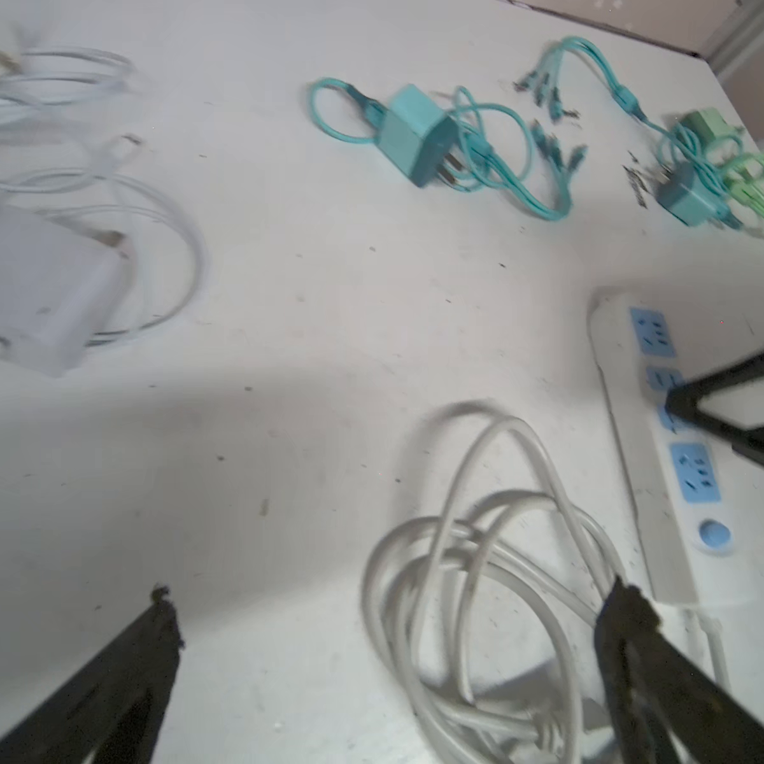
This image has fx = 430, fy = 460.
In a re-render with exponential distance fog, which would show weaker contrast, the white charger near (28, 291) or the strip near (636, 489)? the strip
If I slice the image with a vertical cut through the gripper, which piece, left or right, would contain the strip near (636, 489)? right
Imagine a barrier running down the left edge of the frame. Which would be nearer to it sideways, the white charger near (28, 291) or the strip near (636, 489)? the white charger
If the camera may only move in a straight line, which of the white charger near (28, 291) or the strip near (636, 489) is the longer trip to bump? the strip
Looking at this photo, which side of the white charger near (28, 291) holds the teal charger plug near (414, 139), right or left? right
